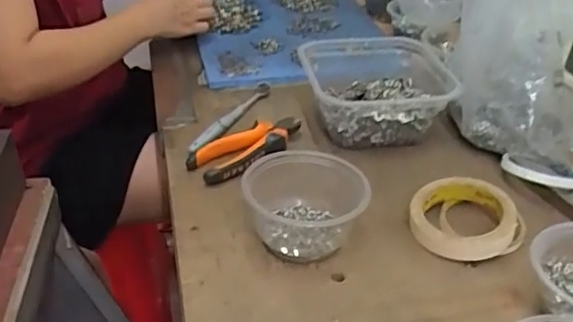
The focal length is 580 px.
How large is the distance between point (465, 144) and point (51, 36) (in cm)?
53.7

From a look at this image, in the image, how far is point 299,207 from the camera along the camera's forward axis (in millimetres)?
580

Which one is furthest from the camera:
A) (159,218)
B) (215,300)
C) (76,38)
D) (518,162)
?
(159,218)

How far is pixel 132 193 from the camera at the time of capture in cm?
95.1

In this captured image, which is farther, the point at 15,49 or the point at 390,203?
the point at 15,49

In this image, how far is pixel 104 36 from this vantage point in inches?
30.45

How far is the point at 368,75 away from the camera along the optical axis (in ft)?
2.579

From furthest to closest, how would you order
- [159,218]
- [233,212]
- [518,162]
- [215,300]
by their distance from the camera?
1. [159,218]
2. [518,162]
3. [233,212]
4. [215,300]

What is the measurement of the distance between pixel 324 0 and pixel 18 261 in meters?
0.710

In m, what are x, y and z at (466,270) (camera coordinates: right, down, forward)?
(0.168, 0.102, 0.539)

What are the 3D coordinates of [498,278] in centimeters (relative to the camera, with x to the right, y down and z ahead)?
(19.2, 10.7, 52.6)

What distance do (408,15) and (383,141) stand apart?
35.3 cm

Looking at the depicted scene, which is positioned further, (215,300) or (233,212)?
(233,212)

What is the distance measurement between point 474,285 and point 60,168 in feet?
2.888

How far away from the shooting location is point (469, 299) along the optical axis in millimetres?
510

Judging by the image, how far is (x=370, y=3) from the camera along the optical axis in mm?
1032

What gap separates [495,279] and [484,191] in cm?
9.8

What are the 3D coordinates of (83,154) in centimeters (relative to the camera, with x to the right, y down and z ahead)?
(-39.1, -1.2, 111.4)

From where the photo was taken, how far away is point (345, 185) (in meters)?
0.623

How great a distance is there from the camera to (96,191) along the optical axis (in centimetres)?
118.7

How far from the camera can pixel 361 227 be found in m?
0.580

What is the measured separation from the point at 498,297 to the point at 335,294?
5.65 inches
